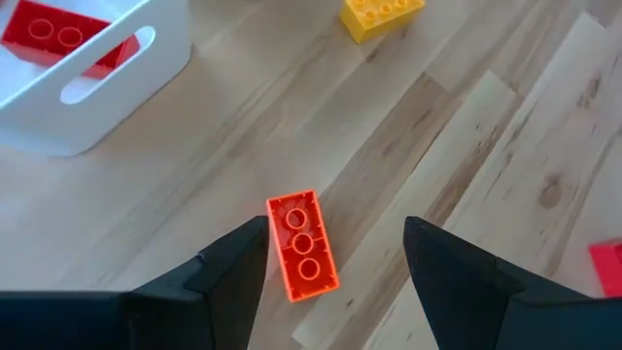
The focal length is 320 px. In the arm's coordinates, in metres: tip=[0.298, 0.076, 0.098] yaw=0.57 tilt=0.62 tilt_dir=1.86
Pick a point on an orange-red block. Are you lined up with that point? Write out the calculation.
Orange-red block: pixel (302, 246)
Where the gripper would land, going straight down: (301, 243)
Gap right in the image ≈ 0.000 m
Gap up in the image ≈ -0.001 m
Image right, in the arm's axes = (cos(yaw), sin(yaw)) = (cos(0.57), sin(0.57)) = (0.842, 0.540)
Image up, in the arm's axes = (-sin(yaw), cos(yaw)) = (-0.540, 0.842)
Move = gap right × image right + gap up × image up = 0.000 × (0.842, 0.540) + (-0.001) × (-0.540, 0.842) = (0.001, -0.001) m
Target = tip + move = (0.298, 0.076) + (0.001, -0.001) = (0.299, 0.075) m
Distance to move = √(0.001² + (-0.001)²) = 0.001 m
Lined up (within 0.02 m)? 0.001 < 0.02, so yes
